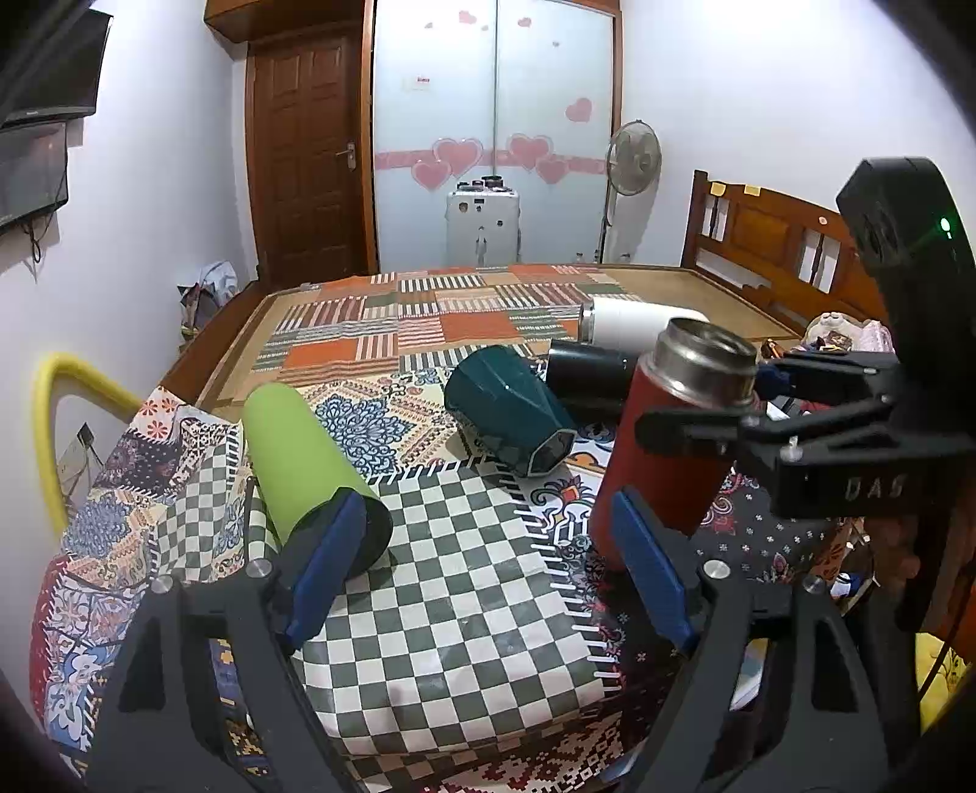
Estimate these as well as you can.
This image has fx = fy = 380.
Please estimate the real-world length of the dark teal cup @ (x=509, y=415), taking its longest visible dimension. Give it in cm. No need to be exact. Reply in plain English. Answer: My estimate is 10 cm.
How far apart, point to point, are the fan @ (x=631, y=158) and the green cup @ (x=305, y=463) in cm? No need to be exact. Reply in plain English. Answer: 202 cm or so.
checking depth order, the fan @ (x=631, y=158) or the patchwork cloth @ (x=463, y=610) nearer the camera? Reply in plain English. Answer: Should be the patchwork cloth.
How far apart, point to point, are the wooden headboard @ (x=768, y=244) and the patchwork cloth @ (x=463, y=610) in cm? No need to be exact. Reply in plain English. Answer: My estimate is 167 cm.
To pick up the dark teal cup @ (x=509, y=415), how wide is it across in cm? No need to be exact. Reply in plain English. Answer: Roughly 6 cm.
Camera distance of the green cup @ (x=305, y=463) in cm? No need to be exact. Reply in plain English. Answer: Close to 20 cm.
